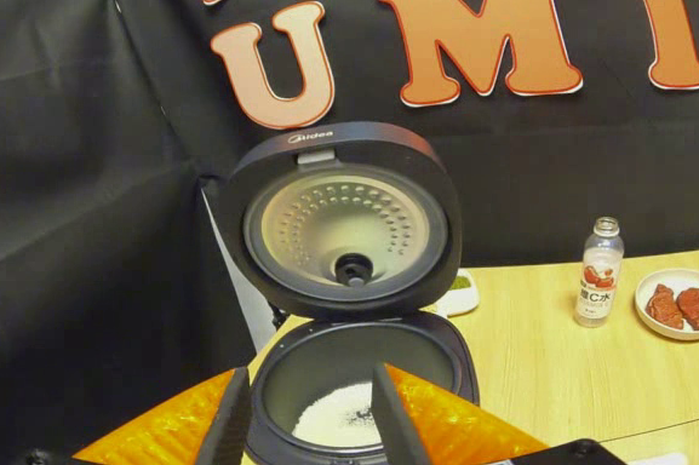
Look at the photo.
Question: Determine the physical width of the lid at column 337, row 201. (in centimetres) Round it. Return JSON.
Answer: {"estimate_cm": 23}

